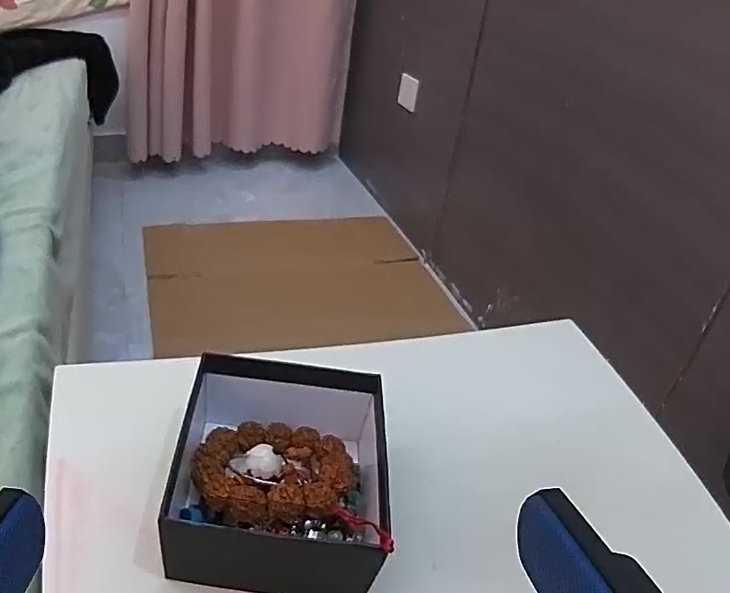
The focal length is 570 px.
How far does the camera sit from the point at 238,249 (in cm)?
135.0

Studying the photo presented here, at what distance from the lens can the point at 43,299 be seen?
438mm

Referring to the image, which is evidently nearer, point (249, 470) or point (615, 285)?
point (249, 470)

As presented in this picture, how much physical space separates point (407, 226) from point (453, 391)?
114.1 cm

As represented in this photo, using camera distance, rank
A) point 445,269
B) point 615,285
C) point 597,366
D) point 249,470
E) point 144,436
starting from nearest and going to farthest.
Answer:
point 249,470 → point 144,436 → point 597,366 → point 615,285 → point 445,269

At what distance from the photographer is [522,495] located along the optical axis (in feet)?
1.106

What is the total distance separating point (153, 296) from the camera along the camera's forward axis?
114.3cm

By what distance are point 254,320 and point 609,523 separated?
0.905m

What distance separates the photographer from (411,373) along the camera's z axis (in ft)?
1.365

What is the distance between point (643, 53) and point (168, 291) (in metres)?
1.024

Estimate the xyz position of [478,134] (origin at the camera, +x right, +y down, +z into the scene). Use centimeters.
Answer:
(25.3, -34.9, 118.6)

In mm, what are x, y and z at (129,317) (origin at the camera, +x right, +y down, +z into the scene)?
(-476, 40, 1080)

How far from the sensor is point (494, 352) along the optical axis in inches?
17.75

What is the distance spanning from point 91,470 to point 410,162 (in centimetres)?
130.3

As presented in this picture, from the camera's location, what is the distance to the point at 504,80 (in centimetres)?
108.0

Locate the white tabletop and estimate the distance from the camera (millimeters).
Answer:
(504,424), 389 millimeters

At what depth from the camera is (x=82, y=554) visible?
0.244 metres

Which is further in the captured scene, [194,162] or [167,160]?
[194,162]
